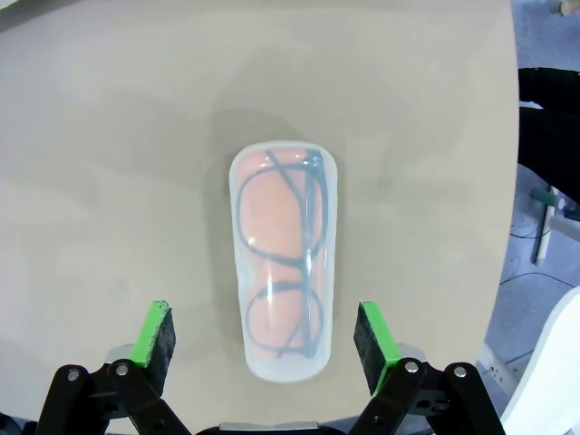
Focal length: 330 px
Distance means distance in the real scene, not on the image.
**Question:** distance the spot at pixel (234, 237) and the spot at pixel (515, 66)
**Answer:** about 25.2 cm

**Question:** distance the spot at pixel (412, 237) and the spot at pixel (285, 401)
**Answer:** about 17.6 cm

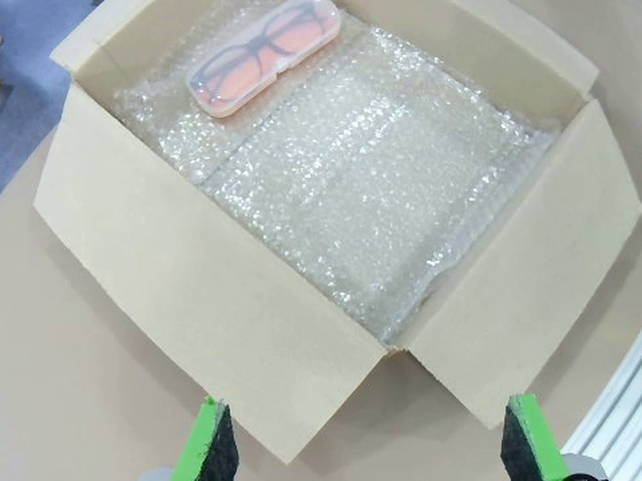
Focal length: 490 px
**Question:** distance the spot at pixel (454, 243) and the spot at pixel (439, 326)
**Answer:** about 12.4 cm

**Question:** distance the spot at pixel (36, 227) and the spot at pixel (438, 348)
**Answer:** about 41.1 cm

